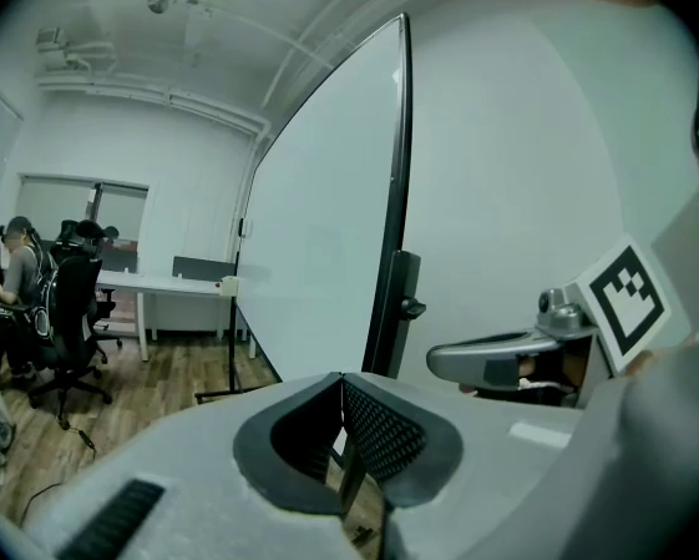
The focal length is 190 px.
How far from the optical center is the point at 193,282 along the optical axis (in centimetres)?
165.7

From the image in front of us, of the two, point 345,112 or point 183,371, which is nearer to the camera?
point 345,112

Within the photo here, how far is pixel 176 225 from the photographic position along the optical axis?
66.35 inches

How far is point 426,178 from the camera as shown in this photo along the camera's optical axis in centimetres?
79.4

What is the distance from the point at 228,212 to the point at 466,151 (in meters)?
2.526

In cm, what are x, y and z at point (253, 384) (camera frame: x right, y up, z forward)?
(-85.1, -93.8, 143.2)

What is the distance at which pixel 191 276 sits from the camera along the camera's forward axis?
1747 mm

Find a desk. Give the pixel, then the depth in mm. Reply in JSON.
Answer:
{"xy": [173, 289], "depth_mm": 1283}

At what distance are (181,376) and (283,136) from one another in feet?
6.481

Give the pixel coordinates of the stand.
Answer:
(232, 359)

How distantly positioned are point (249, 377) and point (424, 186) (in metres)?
2.006

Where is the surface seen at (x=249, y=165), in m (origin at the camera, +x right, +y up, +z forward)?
(-1.337, 1.567, 2.139)

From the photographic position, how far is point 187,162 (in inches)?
64.49

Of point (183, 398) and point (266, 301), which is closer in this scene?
point (266, 301)

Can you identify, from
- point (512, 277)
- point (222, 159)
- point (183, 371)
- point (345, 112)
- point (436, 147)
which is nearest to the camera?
point (345, 112)

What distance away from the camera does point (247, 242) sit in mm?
879

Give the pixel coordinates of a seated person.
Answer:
[29,280]

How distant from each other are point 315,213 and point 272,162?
0.605 m

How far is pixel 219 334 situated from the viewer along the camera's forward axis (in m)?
2.081

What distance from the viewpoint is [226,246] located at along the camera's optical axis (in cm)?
212.5
